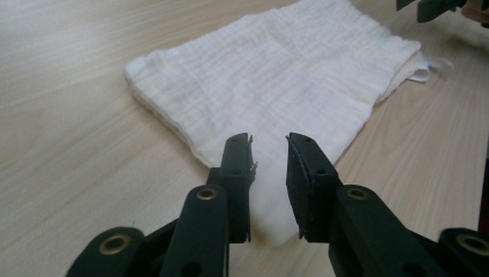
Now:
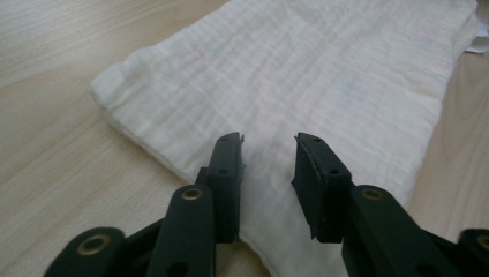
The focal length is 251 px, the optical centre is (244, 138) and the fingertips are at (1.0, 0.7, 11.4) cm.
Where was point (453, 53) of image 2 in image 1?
[393, 78]
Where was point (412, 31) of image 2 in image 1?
[365, 60]
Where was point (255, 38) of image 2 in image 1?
[239, 51]
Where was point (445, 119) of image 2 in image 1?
[387, 125]
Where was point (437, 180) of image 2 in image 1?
[375, 168]
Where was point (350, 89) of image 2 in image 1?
[304, 92]
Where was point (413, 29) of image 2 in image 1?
[366, 58]
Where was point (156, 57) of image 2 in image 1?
[168, 55]
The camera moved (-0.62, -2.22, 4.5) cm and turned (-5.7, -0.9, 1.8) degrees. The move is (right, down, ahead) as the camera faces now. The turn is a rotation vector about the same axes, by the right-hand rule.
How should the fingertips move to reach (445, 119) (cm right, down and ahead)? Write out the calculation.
Same point in image 1: (387, 125)
Lens distortion: small
With the camera's turn undone = (387, 125) rotated by (5.7, 0.9, -1.8) degrees = (393, 95)
Parallax in x = 393 - 445 = -52 px
Pixels from centre = 393 - 244 = 149 px
Depth = (focal length * move right - pixels from centre * move ahead) / parallax = (251 * (-0.62) - 149 * 4.5) / (-52) = (-155.62 - 670.5) / (-52) = -826.12 / (-52) = 15.9 cm
Right of the camera ~ 12.9 cm
Down from the camera ~ -1.2 cm
Offset = (right, down, depth) - fingertips = (12.9, -1.2, 15.9) - (1.0, 0.7, 11.4) = (11.9, -1.9, 4.5) cm
Between the fingers? no
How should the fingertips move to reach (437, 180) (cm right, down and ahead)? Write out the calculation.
Same point in image 1: (375, 168)
Lens distortion: small
With the camera's turn undone = (375, 168) rotated by (5.7, 0.9, -1.8) degrees = (380, 139)
Parallax in x = 380 - 437 = -57 px
Pixels from centre = 380 - 244 = 136 px
Depth = (focal length * move right - pixels from centre * move ahead) / parallax = (251 * (-0.62) - 136 * 4.5) / (-57) = (-155.62 - 612) / (-57) = -767.62 / (-57) = 13.5 cm
Right of the camera = (x - centre x) * depth / focal length = (437 - 244) * 13.5 / 251 = 10.4 cm
Down from the camera = (y - centre y) * depth / focal length = (180 - 138) * 13.5 / 251 = 2.3 cm
Offset = (right, down, depth) - fingertips = (10.4, 2.3, 13.5) - (1.0, 0.7, 11.4) = (9.4, 1.6, 2.1) cm
Between the fingers? no
